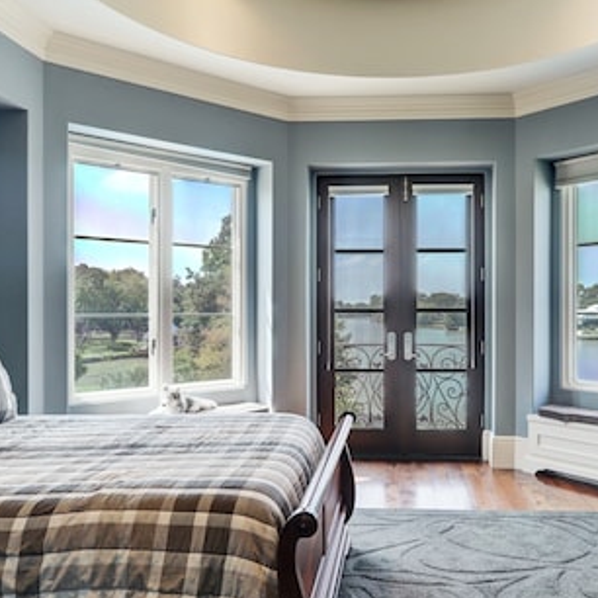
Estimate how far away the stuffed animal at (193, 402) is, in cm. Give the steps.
Edges: (164, 390), (215, 409)
True size ≈ 36.7 cm
Size in pixels = √((215 - 164)² + (409 - 390)²) = 54 px
Focal length ≈ 640 px
Depth = focal length × true size / size in pixels = 640 × 36.7 / 54 = 435.0 cm
